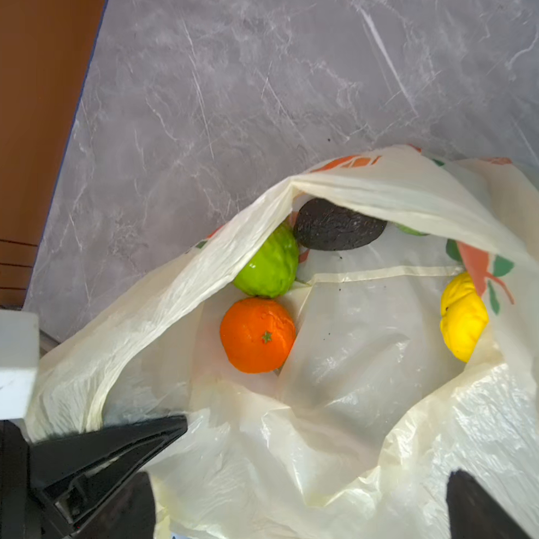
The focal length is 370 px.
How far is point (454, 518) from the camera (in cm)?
9.0
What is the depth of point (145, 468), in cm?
24.2
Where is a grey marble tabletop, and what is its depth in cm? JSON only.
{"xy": [359, 77], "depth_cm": 38.1}
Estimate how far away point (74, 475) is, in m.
0.189
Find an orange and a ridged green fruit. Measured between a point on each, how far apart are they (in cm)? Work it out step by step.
Orange: pixel (257, 335), depth ≈ 34.4 cm
Ridged green fruit: pixel (266, 264), depth ≈ 33.3 cm
Offset across the image ≈ 6.3 cm
Depth offset = 34.4 - 33.3 = 1.1 cm
Total distance = √(offset across the image² + depth offset²) = √(6.3² + 1.1²) = 6.4 cm
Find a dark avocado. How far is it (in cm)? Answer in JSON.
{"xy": [337, 226], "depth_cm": 32.3}
